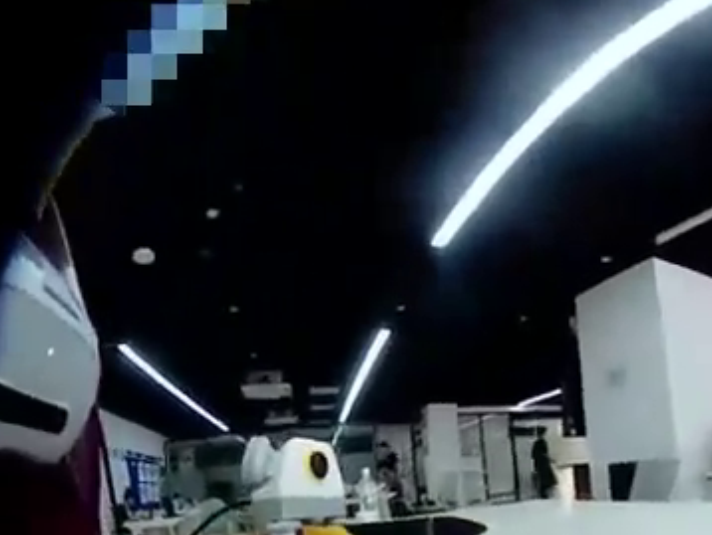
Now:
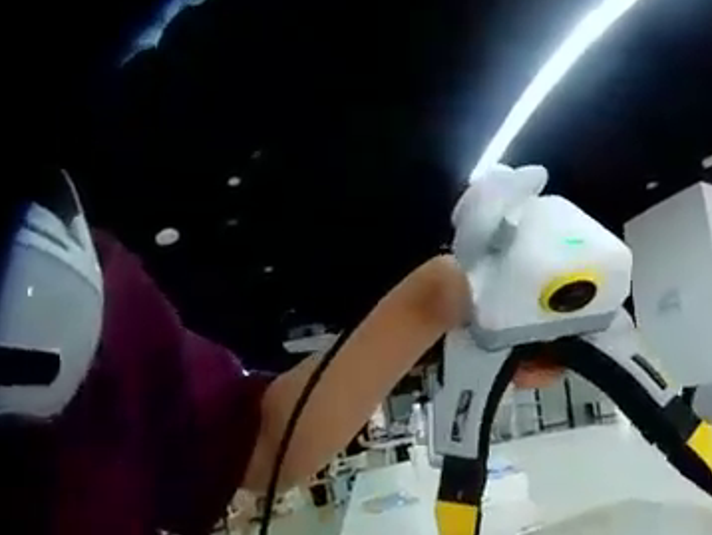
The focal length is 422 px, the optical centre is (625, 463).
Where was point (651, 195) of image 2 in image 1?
[604, 269]
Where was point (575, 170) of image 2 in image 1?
[532, 241]
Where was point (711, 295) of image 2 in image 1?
[657, 371]
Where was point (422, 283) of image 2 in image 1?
moved
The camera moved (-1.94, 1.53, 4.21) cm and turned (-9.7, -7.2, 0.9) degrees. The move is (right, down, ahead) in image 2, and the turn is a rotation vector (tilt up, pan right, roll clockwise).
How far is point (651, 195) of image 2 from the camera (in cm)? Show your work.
In image 1: (604, 269)
Lens distortion: too large to triangulate
Depth by eye ≈ 333.8 cm
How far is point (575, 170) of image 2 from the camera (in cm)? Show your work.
In image 1: (532, 241)
Lens distortion: too large to triangulate
Depth by eye ≈ 281.0 cm
